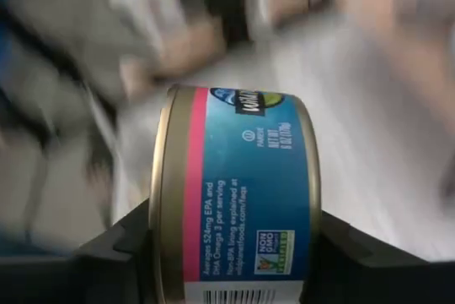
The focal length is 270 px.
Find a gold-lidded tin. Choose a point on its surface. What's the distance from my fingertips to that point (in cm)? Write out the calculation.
Where the fingertips would meet: pixel (227, 200), depth ≈ 10.9 cm
Gold-lidded tin: pixel (235, 138), depth ≈ 7.5 cm
Ahead = object depth − fingertip depth = 7.5 − 10.9 = -3.4 cm
Right of the fingertips ≈ -0.1 cm
Down from the fingertips ≈ -2.3 cm
Total distance = √(ahead² + right² + down²) = √((-3.4)² + (-0.1)² + (-2.3)²) = 4.1 cm
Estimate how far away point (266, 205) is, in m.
0.069
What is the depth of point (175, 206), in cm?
7.0
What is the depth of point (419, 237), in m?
0.331
